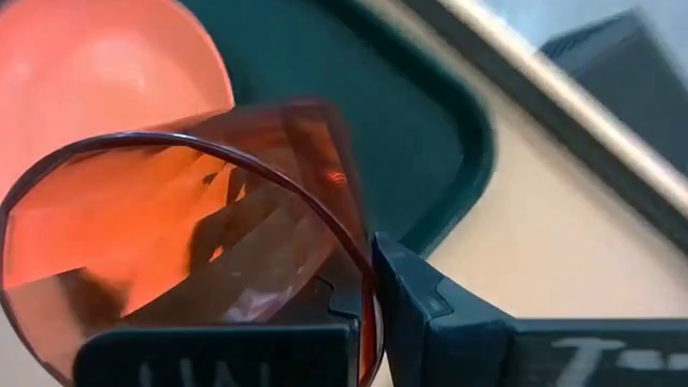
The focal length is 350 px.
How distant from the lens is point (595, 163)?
0.933 feet

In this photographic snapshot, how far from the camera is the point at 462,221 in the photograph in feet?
0.99

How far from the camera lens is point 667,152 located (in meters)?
0.28

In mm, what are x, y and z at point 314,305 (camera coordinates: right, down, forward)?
(-5, 20, 63)

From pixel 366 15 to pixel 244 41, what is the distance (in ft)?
0.35

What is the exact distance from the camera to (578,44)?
0.29 m

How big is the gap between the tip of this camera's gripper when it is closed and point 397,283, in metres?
0.04

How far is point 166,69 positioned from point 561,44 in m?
0.34

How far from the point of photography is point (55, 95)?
31.6 centimetres

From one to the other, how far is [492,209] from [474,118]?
0.08 metres

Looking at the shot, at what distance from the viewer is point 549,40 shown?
11.34 inches

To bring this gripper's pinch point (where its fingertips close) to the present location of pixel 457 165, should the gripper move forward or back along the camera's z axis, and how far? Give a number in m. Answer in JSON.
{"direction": "forward", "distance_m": 0.182}

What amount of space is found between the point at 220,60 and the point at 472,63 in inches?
8.24

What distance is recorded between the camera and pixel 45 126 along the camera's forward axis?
31.5cm

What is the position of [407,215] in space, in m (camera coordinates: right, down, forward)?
(0.055, 0.018, 0.295)

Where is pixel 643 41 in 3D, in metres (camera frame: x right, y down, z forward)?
(0.248, -0.126, 0.285)

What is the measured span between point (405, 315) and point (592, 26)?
1.100 feet

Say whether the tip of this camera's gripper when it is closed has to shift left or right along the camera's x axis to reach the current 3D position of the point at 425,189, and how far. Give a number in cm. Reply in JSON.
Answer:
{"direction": "right", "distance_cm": 5.9}

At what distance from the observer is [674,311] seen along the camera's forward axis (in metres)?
0.29

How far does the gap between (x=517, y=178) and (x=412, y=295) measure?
27.0cm

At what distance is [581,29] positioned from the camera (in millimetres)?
287

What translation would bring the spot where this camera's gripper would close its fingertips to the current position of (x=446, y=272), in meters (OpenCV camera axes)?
(0.080, 0.050, 0.193)
